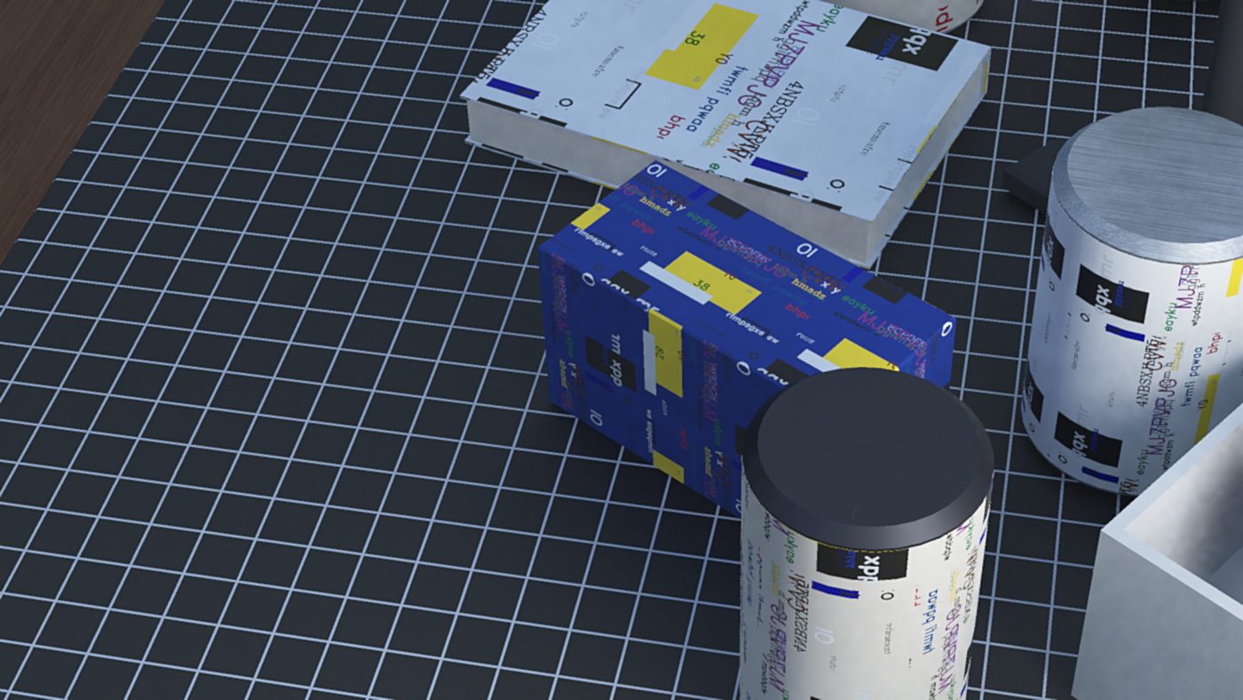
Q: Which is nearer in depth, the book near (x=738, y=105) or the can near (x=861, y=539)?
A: the can
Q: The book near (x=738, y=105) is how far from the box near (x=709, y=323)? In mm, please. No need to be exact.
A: about 183 mm
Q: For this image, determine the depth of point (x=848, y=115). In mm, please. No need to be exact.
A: about 833 mm
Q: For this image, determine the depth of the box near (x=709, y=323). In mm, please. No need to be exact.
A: about 679 mm
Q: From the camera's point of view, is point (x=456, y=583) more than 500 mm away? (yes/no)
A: yes
